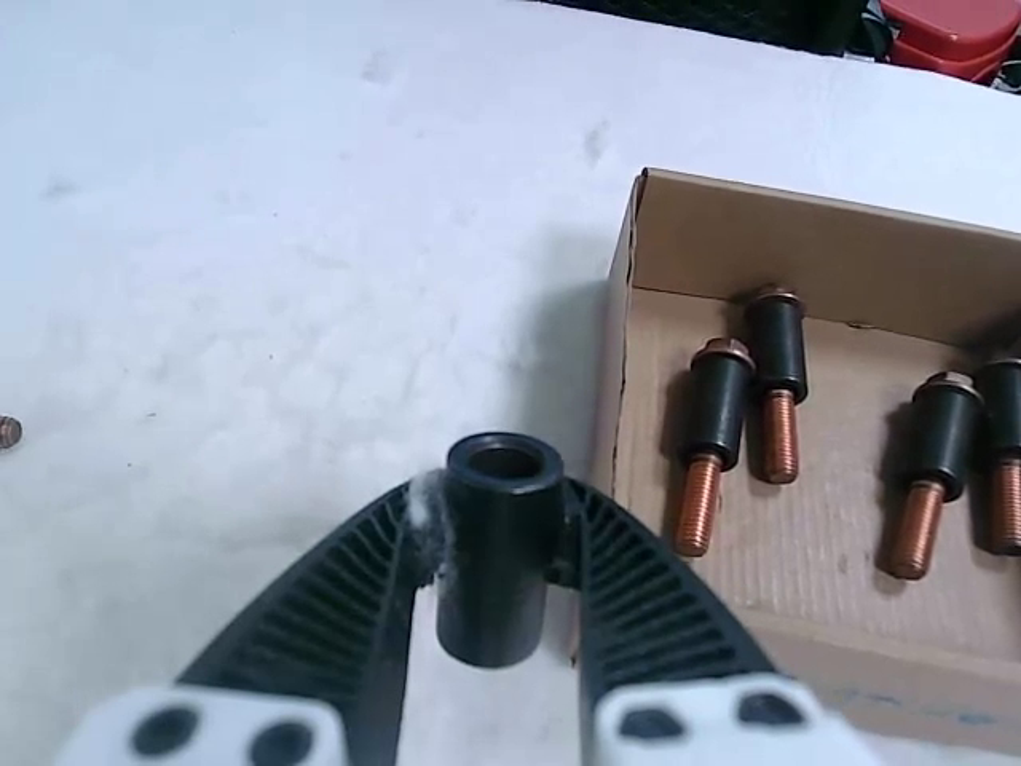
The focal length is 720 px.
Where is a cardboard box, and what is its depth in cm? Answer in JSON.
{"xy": [798, 238], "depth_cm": 23.9}
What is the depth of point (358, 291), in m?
0.27
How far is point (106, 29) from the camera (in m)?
0.37
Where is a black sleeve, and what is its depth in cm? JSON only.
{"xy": [496, 549], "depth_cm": 11.8}
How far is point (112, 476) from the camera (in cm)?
21.5
